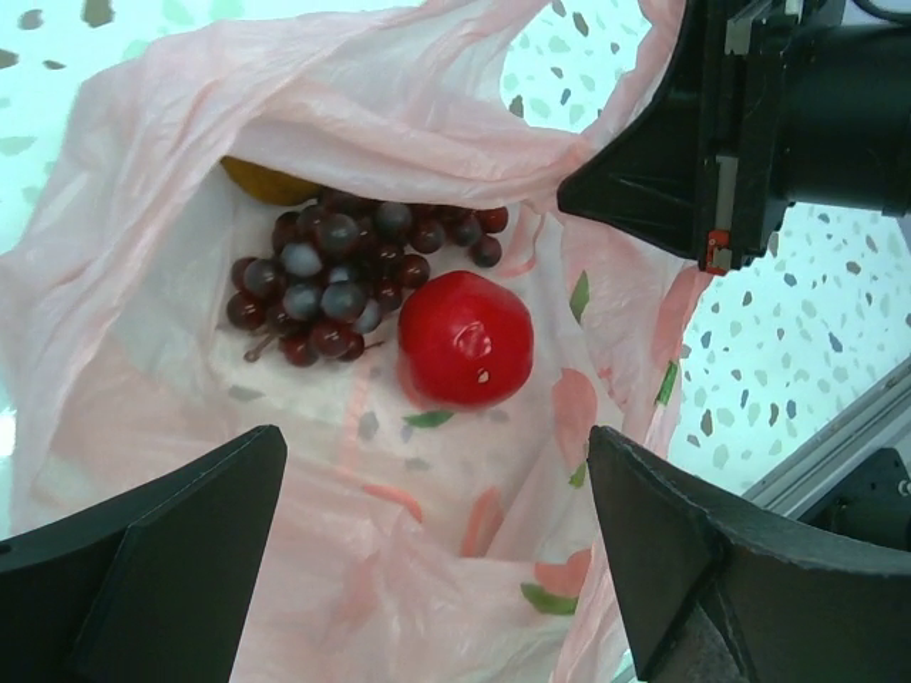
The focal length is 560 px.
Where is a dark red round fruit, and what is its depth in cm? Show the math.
Location: (466, 333)
Endpoints: (466, 272), (466, 409)
Size in pixels = 409 − 272 = 137 px
True size ≈ 7.1 cm
Distance from the camera = focal length × true size ÷ size in pixels = 560 × 7.1 ÷ 137 = 29.0 cm
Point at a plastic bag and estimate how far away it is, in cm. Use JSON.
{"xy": [434, 554], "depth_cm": 32.5}
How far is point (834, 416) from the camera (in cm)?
47.9
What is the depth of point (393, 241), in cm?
30.0
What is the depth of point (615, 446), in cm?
12.5
